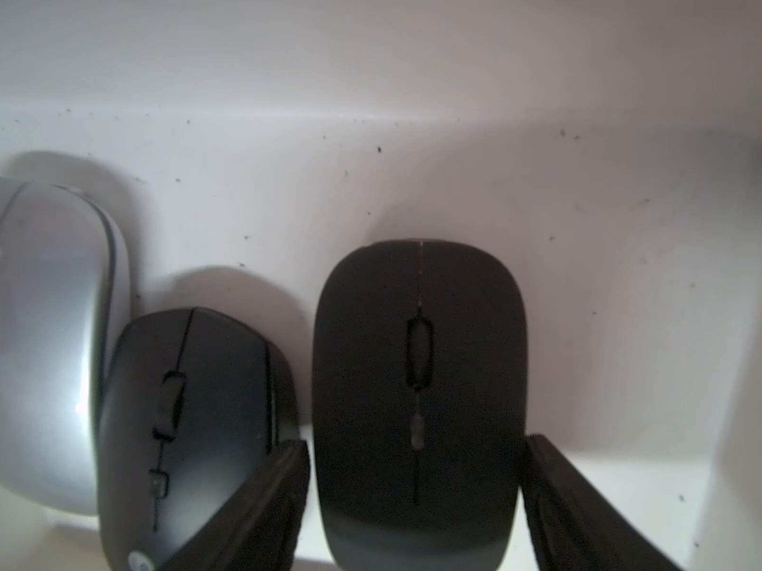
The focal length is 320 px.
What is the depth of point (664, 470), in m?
0.106
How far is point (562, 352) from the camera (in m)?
0.102
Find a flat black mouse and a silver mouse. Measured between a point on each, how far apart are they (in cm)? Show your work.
Flat black mouse: at (419, 346), depth: about 8.1 cm
Silver mouse: at (33, 320), depth: about 8.9 cm
Offset across the image: about 10.7 cm
Depth offset = 8.9 - 8.1 = 0.8 cm
Straight-line distance = sqrt(offset across the image^2 + depth offset^2) = sqrt(10.7^2 + 0.8^2) = 10.7 cm
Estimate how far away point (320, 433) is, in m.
0.084
